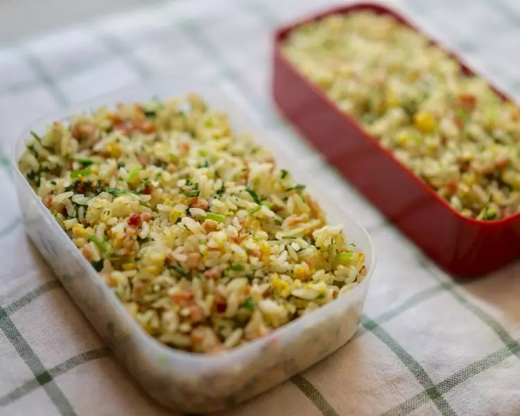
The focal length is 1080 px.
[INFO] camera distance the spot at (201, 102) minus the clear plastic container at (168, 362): 4.5 inches
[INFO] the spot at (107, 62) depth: 23.2 inches
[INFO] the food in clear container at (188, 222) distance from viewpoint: 17.1 inches
